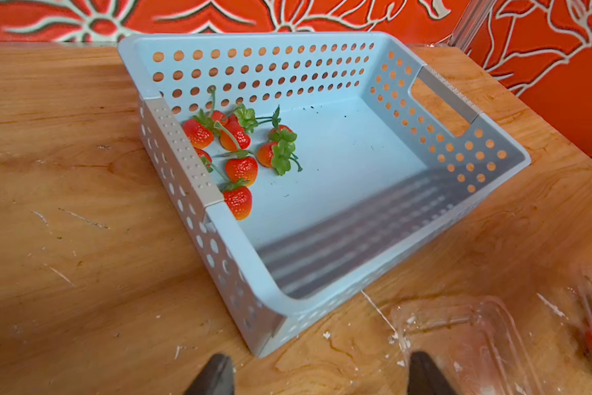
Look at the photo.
<question>The light blue basket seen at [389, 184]: still ahead of the fingertips after they advance 410 millimetres in the direction they face?
a) Yes
b) No</question>
<answer>b)</answer>
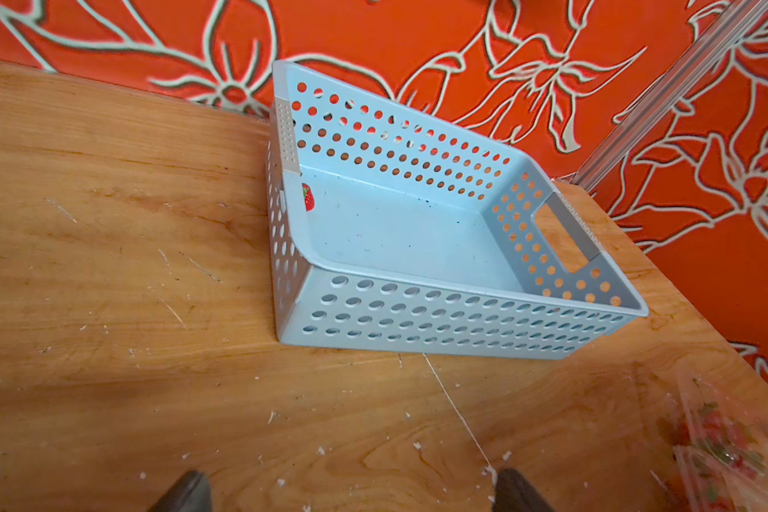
<question>The perforated light-blue plastic basket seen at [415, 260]: still ahead of the fingertips after they advance 600 millimetres in the direction they face?
a) Yes
b) No</question>
<answer>b)</answer>
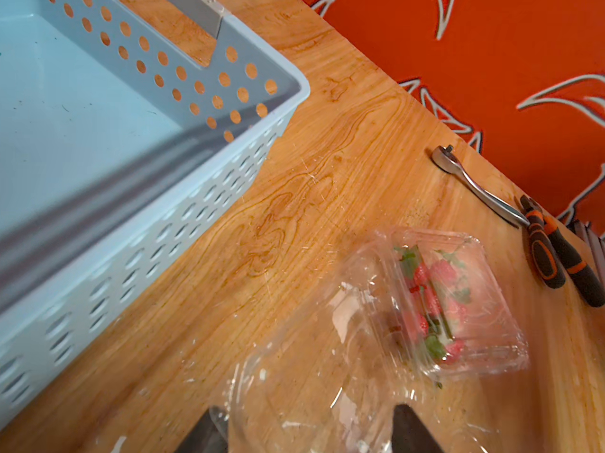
<question>The light blue perforated basket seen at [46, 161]: still ahead of the fingertips after they advance 66 millimetres in the direction they face?
a) Yes
b) No</question>
<answer>a)</answer>
